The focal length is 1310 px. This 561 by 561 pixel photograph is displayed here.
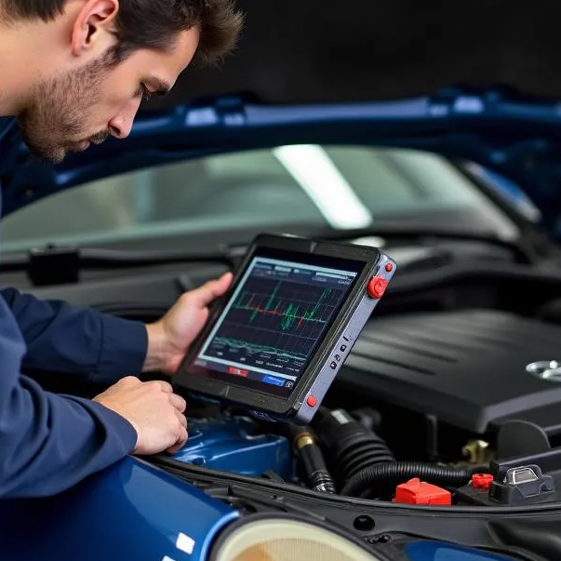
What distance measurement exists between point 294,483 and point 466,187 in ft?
5.13

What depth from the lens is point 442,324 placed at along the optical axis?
7.96 ft

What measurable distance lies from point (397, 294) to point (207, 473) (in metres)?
1.01

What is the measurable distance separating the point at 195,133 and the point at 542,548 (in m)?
1.13

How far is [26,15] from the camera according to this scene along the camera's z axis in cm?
155

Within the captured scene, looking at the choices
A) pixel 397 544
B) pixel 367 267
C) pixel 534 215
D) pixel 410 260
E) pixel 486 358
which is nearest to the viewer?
pixel 397 544

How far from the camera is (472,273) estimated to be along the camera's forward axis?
102 inches

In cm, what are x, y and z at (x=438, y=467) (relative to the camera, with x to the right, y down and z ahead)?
(21, 25, 176)

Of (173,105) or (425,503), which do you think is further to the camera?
(173,105)

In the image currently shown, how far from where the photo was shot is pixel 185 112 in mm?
2334

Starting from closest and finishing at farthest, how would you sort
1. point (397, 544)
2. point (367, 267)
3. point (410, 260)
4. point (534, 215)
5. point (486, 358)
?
point (397, 544) → point (367, 267) → point (486, 358) → point (410, 260) → point (534, 215)

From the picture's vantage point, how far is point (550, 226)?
317 cm

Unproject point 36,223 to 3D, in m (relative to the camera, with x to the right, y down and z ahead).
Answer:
(-0.48, -0.11, 2.59)

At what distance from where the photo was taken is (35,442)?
1383 millimetres

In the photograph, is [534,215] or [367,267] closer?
[367,267]

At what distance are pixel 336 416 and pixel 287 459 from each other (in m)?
0.10

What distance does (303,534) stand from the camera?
140cm

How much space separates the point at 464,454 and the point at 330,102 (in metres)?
0.86

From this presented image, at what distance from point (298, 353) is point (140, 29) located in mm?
507

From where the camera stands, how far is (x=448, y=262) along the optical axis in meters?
2.63

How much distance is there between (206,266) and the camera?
2494 mm

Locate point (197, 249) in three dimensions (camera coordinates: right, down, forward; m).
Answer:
(-0.16, -0.06, 2.54)
